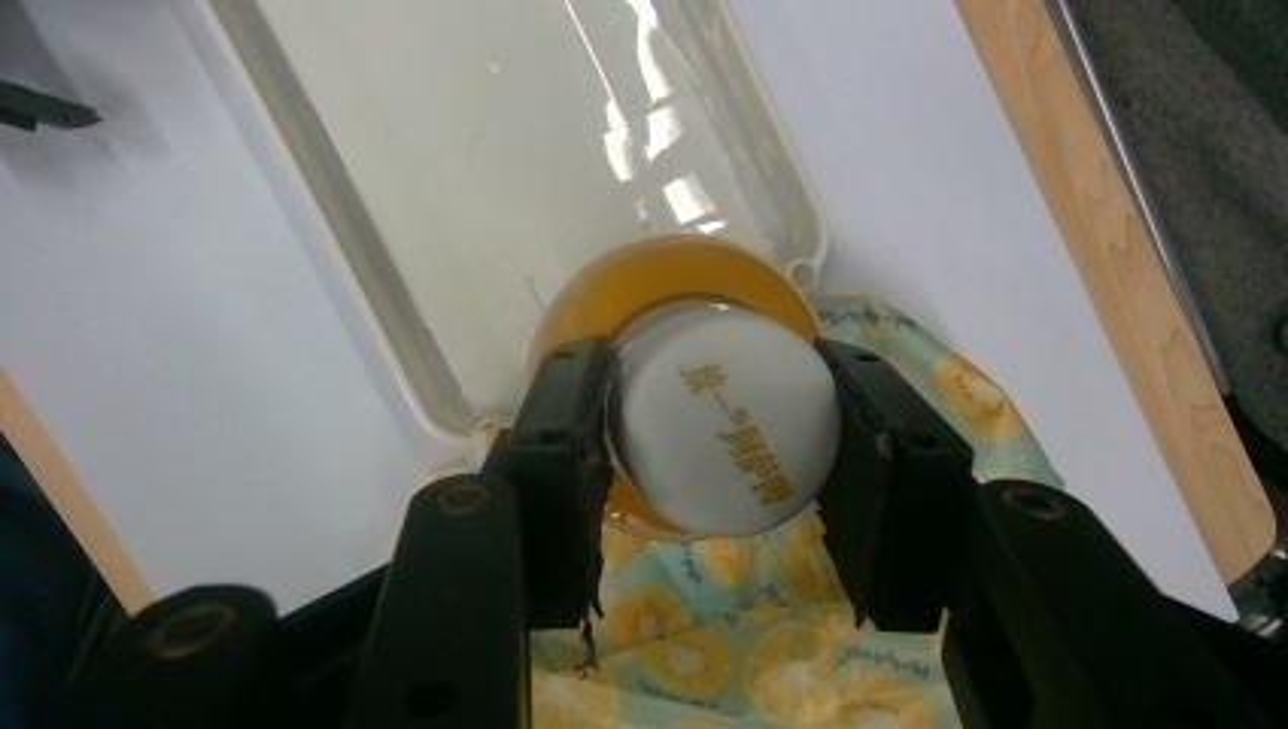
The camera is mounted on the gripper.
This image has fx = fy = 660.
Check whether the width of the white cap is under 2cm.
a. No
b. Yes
a
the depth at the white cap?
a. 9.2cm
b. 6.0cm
a
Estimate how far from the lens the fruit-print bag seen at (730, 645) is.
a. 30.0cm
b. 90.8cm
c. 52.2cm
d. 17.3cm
a
